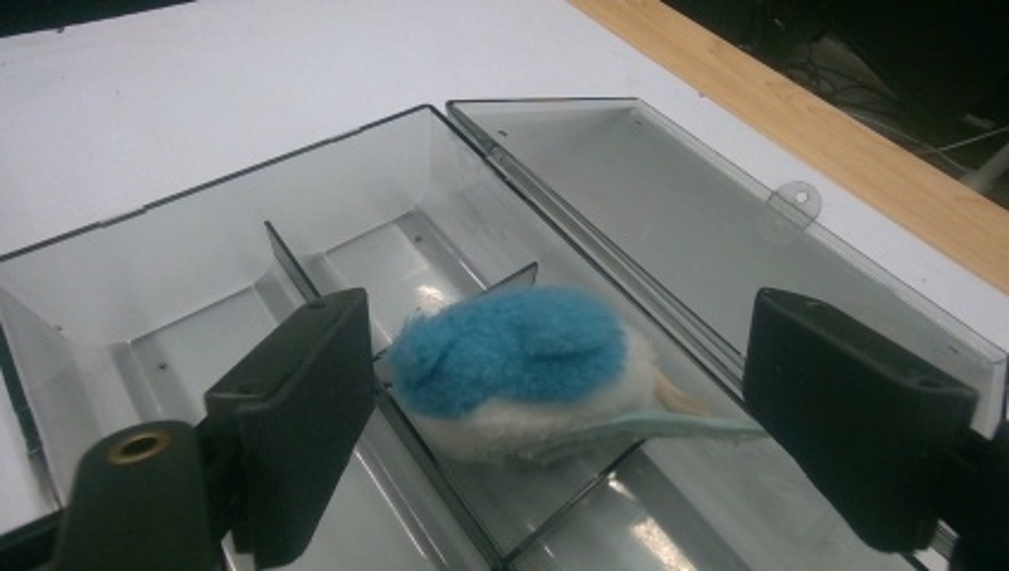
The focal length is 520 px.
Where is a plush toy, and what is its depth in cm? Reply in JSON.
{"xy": [527, 377], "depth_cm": 10.8}
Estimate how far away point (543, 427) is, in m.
0.113
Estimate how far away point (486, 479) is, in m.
0.142
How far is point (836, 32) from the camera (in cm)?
154.1
